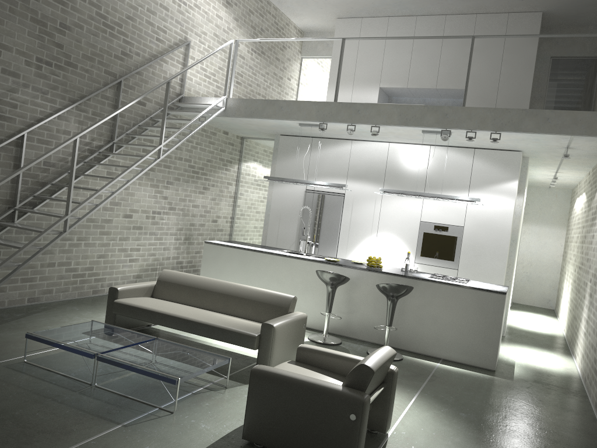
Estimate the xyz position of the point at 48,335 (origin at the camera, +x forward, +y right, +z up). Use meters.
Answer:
(4.60, -2.22, -0.99)

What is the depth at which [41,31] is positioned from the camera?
6.25 meters

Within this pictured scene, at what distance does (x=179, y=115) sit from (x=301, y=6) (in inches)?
166

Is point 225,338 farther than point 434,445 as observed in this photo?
Yes

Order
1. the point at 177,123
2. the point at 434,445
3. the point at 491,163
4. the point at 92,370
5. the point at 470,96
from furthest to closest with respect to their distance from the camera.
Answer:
the point at 470,96, the point at 177,123, the point at 491,163, the point at 92,370, the point at 434,445

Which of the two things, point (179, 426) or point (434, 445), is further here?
point (434, 445)

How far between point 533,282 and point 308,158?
7304 mm

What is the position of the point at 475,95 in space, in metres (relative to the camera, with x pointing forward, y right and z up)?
(10.32, 3.53, 2.57)

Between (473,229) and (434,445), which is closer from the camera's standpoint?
(434,445)

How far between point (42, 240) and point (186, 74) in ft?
12.2

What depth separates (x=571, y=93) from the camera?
10.4 metres

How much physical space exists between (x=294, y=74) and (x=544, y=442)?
10.1 metres

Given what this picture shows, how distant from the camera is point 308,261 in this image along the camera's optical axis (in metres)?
7.33

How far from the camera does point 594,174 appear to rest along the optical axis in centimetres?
842

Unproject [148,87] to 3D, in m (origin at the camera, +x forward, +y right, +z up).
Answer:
(8.05, -2.33, 2.13)

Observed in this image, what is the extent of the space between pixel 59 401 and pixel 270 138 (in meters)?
7.37

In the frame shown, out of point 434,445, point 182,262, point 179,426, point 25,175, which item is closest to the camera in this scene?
point 179,426

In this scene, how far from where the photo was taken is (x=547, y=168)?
955 centimetres

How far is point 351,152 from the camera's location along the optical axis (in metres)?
9.10

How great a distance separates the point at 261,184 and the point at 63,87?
4.62 meters

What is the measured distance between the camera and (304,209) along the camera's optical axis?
30.8 ft

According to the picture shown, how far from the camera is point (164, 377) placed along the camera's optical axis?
12.9 feet

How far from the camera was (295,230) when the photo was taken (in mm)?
9499
